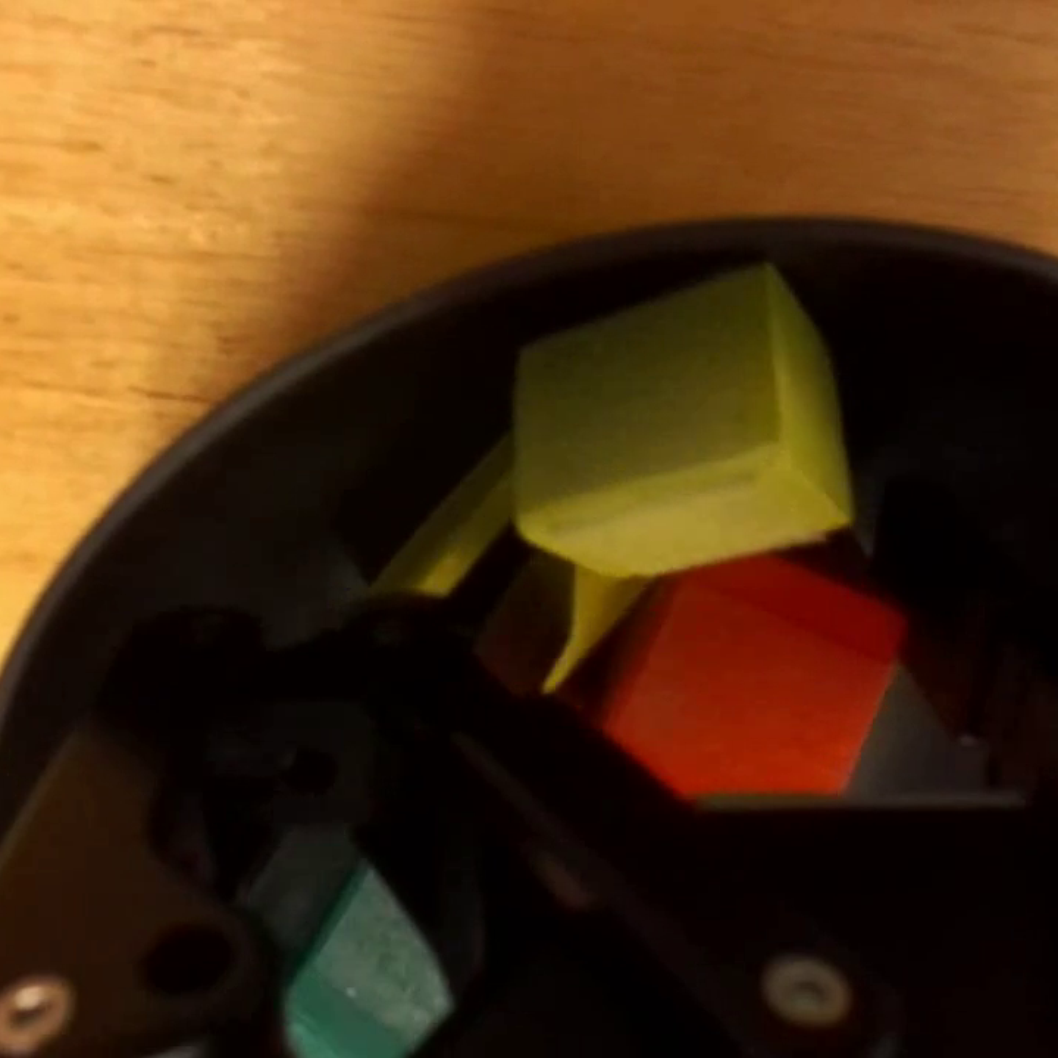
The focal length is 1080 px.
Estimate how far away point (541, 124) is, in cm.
14.9
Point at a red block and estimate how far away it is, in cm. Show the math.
Position in the image: (760, 678)
Edges: (650, 589), (857, 760)
Size in the image = sqrt((857 - 650)^2 + (760 - 589)^2) = 268 px
Real size ≈ 3.9 cm
Depth = focal length * real size / size in the image = 1080 * 3.9 / 268 = 15.7 cm
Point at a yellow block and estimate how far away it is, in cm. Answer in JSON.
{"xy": [664, 413], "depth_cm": 12.2}
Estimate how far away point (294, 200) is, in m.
0.151
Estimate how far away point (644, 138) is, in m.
0.151
